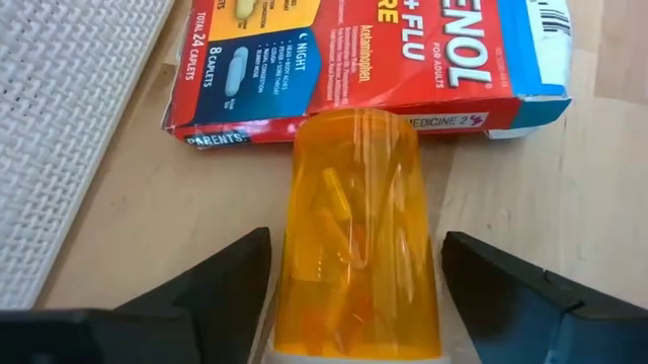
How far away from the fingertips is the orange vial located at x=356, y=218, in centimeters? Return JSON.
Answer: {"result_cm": 2.9}
